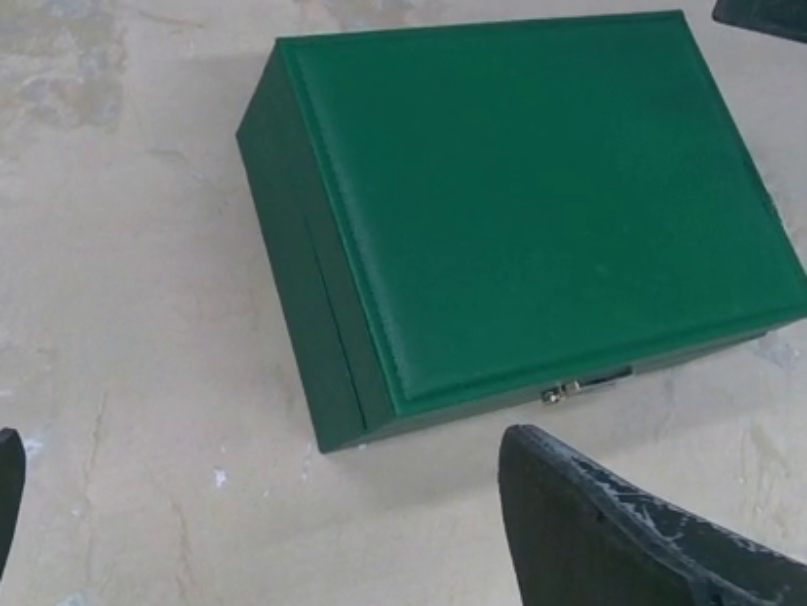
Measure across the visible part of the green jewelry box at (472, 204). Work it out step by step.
True span: about 24.2 cm
Endpoints: (269, 258), (740, 135)
Apparent span = sqrt((740 - 269)^2 + (258 - 135)^2) = 487 px
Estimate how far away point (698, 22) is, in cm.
56.5
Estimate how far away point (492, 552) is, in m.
0.406
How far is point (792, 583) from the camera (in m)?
0.078
